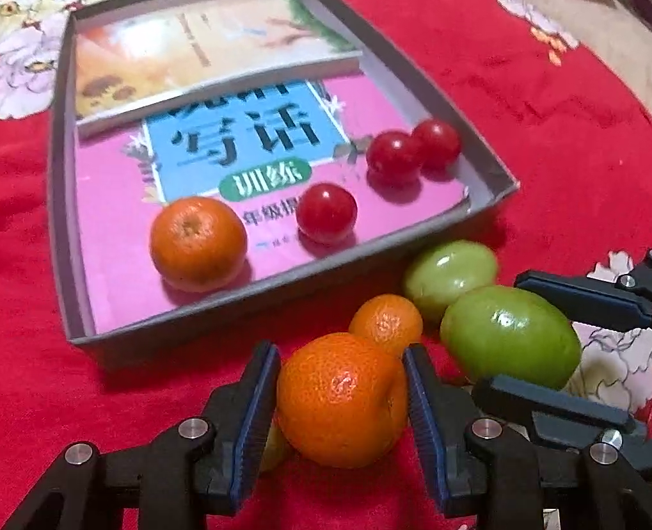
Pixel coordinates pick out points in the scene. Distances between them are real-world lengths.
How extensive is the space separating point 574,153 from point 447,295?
198mm

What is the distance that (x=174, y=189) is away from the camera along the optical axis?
19.6 cm

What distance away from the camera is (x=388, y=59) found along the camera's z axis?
25.7cm

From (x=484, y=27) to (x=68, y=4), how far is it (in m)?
0.435

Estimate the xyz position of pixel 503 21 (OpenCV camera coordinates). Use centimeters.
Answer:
(19.4, -26.9, 34.4)

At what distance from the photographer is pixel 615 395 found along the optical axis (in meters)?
0.177

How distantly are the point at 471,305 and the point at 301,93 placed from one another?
0.187 m

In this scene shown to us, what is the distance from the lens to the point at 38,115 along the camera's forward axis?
208 mm

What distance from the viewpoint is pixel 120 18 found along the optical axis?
259 millimetres

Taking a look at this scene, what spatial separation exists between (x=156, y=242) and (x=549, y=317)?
15.1 centimetres

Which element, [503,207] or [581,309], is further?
[503,207]

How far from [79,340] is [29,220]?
10.7 cm

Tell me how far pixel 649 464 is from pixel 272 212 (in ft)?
0.627

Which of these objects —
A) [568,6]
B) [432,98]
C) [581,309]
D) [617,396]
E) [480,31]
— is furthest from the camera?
[568,6]

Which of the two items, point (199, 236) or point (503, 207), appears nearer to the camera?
point (199, 236)

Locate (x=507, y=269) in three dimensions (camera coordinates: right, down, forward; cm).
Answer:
(10.2, 0.3, 20.7)

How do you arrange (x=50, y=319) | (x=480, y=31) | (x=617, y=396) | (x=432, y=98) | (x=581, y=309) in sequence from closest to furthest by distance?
(x=581, y=309)
(x=50, y=319)
(x=617, y=396)
(x=432, y=98)
(x=480, y=31)

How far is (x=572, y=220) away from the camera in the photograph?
0.226 metres

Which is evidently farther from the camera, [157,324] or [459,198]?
[459,198]

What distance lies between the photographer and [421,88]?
0.237 m

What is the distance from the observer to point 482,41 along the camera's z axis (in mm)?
315

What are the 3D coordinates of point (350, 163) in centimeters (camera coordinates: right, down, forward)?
(1.4, -5.8, 22.2)

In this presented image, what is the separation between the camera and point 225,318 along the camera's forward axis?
0.155 m
